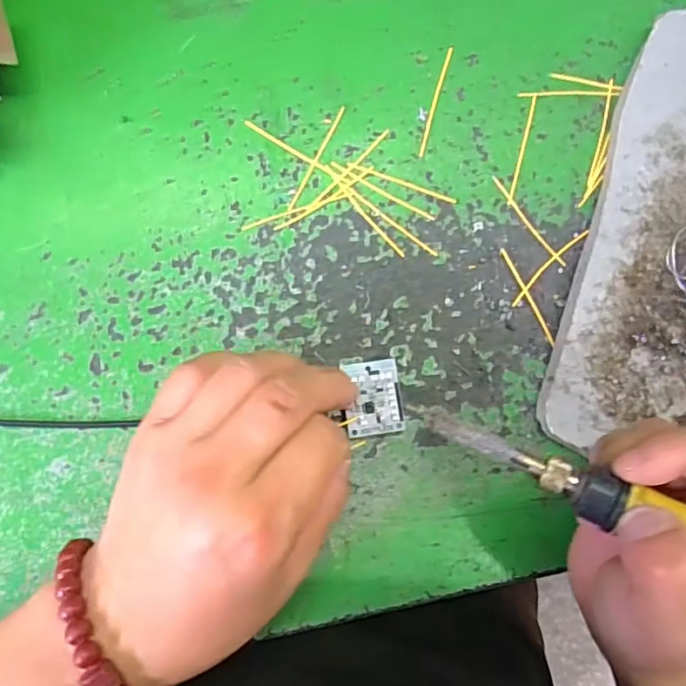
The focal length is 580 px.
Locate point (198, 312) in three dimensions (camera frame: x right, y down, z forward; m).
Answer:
(-0.062, -0.013, 0.249)

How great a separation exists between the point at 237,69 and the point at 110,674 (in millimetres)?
237

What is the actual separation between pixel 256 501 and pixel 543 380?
157 mm

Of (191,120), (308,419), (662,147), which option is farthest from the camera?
(662,147)

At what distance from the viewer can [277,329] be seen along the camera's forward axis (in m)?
0.255

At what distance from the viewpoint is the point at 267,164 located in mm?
255

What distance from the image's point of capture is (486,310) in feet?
0.891

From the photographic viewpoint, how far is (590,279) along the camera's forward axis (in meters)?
0.269

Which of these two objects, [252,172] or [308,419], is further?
[252,172]

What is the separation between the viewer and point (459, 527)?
267 mm

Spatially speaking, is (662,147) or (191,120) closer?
(191,120)

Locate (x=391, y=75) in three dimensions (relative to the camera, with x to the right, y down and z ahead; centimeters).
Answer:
(2.2, -12.2, 26.5)

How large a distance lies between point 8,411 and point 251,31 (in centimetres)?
19.1

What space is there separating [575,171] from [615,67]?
0.184 feet

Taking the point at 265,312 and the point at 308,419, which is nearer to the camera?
the point at 308,419

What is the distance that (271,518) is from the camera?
179 mm

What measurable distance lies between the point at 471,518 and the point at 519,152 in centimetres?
17.2

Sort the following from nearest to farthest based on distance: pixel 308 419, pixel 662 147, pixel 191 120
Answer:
pixel 308 419 < pixel 191 120 < pixel 662 147

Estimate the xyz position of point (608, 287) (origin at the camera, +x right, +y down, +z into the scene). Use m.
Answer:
(0.123, -0.026, 0.270)

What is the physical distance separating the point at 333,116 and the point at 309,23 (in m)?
0.042

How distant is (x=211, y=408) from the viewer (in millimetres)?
196

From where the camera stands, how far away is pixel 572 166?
0.281 m

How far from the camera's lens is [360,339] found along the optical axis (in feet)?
0.858
